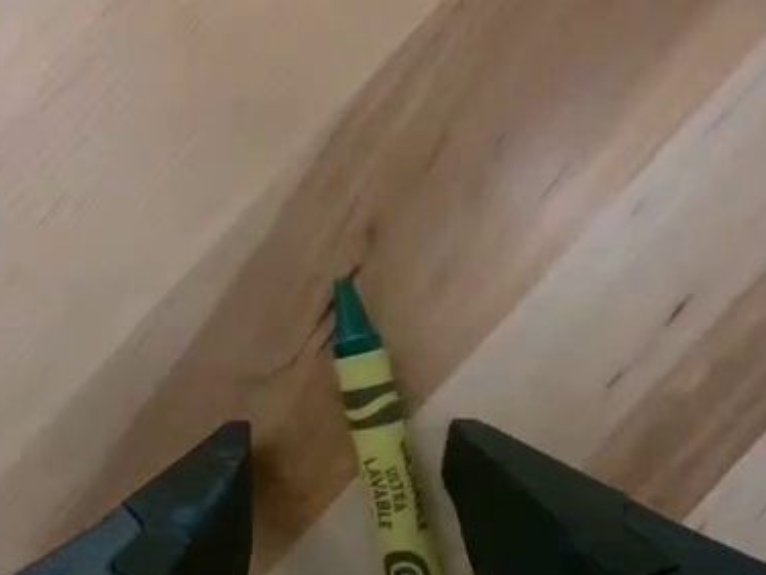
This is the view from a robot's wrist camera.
From the wrist camera view, how far is the green crayon at x=384, y=486 from the fingertips? Answer in inches. Number only.
=> 0.4
